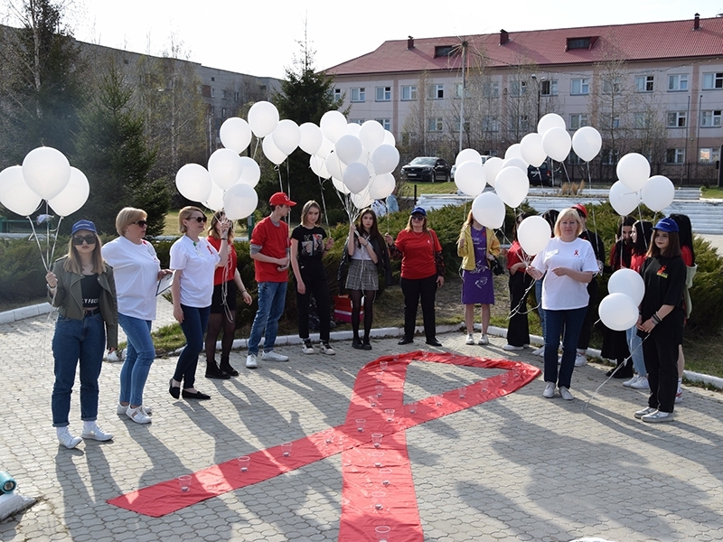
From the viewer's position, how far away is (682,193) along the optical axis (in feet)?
107

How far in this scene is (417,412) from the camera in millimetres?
6477

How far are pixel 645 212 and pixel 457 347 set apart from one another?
5.52 metres

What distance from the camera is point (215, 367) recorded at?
7508 mm

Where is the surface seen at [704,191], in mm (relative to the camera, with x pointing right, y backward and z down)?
(16833, -36438, -3881)

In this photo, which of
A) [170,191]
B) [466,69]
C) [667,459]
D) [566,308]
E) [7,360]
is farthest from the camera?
[466,69]

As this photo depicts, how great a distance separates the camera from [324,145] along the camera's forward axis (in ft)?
32.1

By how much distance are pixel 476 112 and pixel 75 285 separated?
47150 millimetres

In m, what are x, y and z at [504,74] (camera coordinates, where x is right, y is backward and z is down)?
(10.17, -52.69, -13.95)

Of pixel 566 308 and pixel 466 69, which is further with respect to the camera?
pixel 466 69

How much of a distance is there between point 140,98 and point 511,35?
2970 centimetres

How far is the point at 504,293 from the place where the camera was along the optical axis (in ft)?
39.6

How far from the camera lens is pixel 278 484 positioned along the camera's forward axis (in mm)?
4867

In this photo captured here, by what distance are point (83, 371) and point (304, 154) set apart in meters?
16.8

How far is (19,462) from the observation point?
518cm

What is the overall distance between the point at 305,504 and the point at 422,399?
248cm

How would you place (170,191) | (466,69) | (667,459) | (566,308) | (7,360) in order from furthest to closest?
1. (466,69)
2. (170,191)
3. (7,360)
4. (566,308)
5. (667,459)

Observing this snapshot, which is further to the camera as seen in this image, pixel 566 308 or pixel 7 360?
pixel 7 360

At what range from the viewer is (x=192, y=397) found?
22.3 feet

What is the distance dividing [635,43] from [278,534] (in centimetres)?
5500

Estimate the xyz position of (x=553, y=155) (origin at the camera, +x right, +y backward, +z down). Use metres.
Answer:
(2.18, -8.43, -1.31)

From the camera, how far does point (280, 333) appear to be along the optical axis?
9547 millimetres

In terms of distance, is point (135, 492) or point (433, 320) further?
point (433, 320)
